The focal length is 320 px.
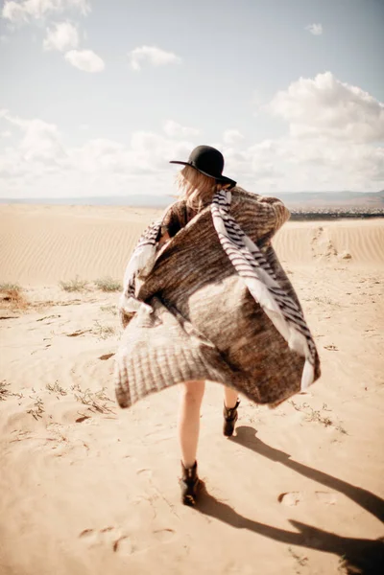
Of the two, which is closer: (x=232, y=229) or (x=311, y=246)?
(x=232, y=229)

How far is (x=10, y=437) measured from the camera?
2.40 m

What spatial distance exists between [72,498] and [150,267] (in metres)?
1.47

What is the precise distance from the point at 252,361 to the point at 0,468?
6.14ft

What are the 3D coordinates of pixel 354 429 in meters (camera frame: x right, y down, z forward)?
(1.29, 1.13, 2.50)

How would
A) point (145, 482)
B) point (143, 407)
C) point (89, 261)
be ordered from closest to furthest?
point (145, 482)
point (143, 407)
point (89, 261)

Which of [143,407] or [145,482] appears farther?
[143,407]

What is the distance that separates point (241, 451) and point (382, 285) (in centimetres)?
788

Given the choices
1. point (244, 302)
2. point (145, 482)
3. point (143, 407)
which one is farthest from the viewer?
point (143, 407)

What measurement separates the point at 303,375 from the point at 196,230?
2.85 ft

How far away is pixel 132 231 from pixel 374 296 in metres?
13.4

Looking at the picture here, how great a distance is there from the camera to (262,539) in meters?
1.65

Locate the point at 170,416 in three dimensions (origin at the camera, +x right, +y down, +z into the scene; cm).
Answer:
(-19, 113, 276)

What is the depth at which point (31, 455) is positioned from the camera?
2.21m

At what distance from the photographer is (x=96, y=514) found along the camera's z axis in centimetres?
178

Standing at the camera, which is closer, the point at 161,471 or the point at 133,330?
the point at 133,330

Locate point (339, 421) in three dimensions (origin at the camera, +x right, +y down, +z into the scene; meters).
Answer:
(1.22, 1.11, 2.61)

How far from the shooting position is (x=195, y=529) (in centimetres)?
168

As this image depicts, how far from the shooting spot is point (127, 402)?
53.3 inches

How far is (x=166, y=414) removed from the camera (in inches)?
110

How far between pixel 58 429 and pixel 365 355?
3560 millimetres

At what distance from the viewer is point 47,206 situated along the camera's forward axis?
38406mm

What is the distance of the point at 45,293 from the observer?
29.5ft
